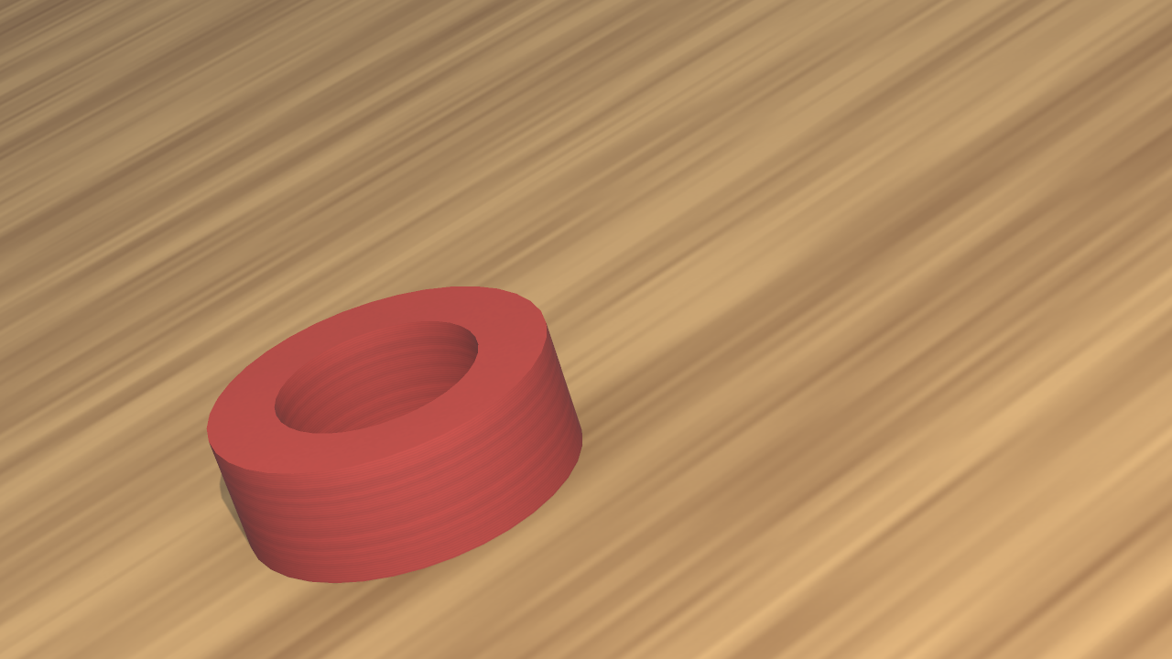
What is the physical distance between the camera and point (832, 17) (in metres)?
0.563

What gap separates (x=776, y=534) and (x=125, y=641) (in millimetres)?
99

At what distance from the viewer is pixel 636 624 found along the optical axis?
0.391 meters

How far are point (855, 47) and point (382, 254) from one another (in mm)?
98

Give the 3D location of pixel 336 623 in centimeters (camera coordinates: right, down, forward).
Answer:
(-3.5, 4.2, 41.4)

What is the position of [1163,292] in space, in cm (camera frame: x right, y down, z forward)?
(8.5, -0.5, 43.0)

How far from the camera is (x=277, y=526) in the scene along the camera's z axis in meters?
0.425

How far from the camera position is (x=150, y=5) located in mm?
695

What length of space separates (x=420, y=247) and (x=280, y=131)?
0.273 ft

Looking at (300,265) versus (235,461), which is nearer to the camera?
(235,461)

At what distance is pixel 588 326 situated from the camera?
47.5 centimetres

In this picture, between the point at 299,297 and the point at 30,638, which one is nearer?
the point at 30,638

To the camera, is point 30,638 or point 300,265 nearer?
point 30,638

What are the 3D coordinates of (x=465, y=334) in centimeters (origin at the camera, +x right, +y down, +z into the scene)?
(-1.8, 0.1, 44.4)

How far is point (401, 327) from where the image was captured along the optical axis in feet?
1.479

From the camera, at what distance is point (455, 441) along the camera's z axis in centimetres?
41.5

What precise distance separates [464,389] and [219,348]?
0.318ft

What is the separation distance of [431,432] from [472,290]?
44 mm

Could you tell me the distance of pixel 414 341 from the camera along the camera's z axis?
0.452 meters

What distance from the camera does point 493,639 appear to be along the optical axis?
1.307 ft
